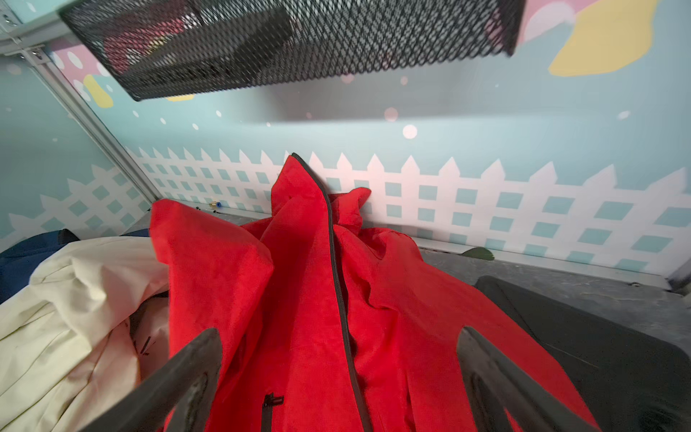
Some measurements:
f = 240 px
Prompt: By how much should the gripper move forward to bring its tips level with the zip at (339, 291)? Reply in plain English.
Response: Approximately 18.6 cm.

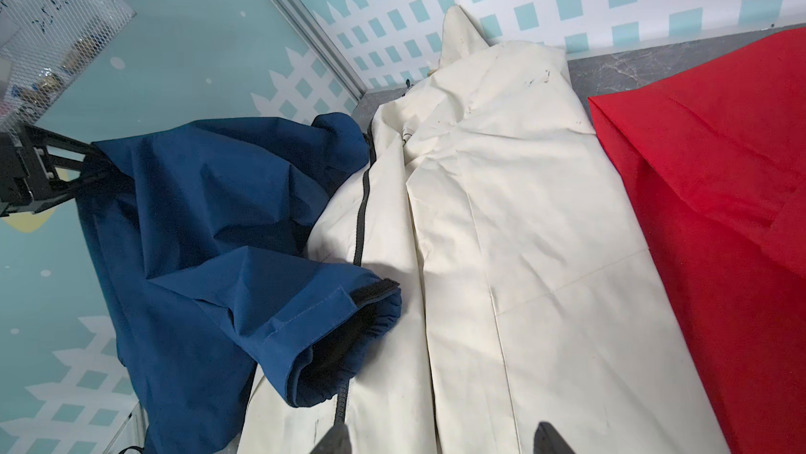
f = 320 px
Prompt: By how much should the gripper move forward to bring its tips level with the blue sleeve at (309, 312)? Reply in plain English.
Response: Approximately 11.5 cm.

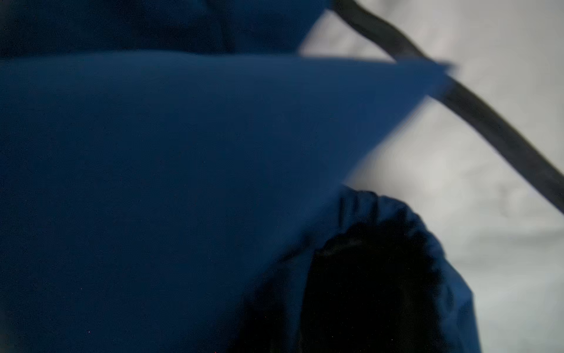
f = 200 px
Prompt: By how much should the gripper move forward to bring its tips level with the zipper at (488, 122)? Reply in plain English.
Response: Approximately 3.3 cm.

